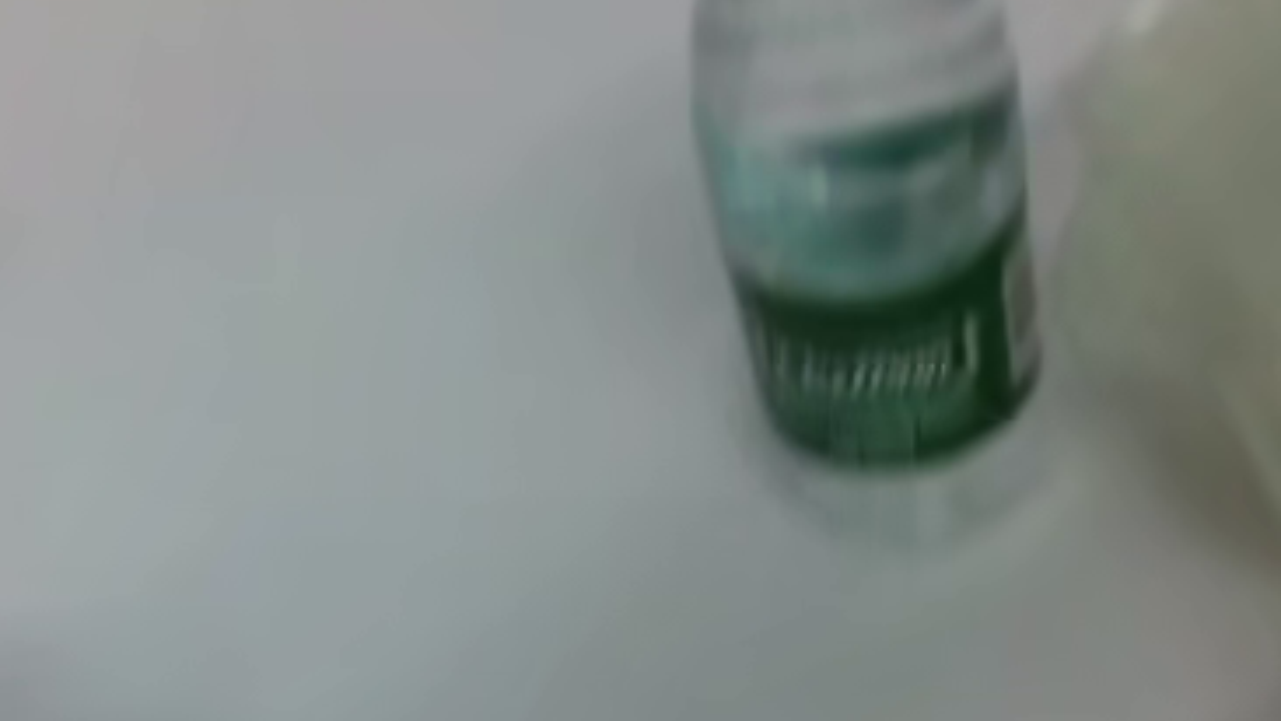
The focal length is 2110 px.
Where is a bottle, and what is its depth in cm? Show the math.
Position in the image: (869, 201)
Edges: (700, 162), (1023, 123)
Span in pixels = √((1023 − 700)² + (162 − 123)²) = 325 px
Physical span ≈ 5.9 cm
Distance = focal length × physical span / span in pixels = 2110 × 5.9 / 325 = 38.3 cm
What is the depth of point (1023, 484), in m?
0.456
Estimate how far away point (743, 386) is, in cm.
49.9
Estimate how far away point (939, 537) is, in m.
0.453
